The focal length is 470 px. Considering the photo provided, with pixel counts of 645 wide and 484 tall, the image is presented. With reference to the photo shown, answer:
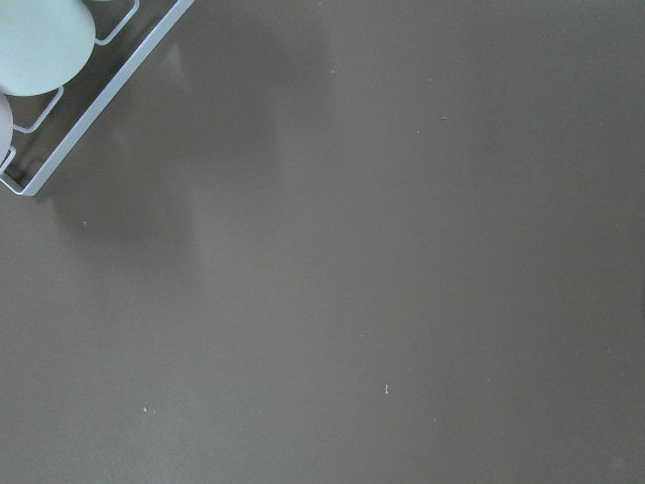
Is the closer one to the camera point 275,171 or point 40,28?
point 40,28

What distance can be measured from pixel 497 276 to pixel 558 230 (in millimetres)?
56

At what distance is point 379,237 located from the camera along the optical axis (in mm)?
353

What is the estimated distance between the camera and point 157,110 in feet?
1.181

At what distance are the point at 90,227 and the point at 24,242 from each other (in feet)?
0.180

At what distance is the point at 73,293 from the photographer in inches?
14.44

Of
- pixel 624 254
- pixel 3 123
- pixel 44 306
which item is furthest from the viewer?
pixel 44 306

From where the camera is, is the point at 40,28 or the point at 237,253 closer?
the point at 40,28

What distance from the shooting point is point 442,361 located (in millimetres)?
352

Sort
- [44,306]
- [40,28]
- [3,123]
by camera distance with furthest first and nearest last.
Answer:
[44,306] > [3,123] > [40,28]

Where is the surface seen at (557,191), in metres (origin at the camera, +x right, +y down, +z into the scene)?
(0.173, -0.040, 0.345)

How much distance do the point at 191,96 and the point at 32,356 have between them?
0.240m

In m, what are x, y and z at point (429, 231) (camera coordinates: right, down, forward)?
(0.080, -0.010, 0.350)

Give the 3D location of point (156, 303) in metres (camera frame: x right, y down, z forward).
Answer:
(-0.129, 0.045, 0.363)

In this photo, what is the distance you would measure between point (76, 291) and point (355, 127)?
251 mm

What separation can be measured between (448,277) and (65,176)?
30.6cm

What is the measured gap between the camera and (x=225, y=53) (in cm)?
35.6

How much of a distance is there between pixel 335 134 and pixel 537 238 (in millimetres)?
169

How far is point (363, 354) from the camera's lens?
1.165 feet

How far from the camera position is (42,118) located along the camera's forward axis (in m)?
0.356

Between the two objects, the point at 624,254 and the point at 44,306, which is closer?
the point at 624,254

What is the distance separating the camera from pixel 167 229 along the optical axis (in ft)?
1.186

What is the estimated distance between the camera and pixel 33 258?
368mm
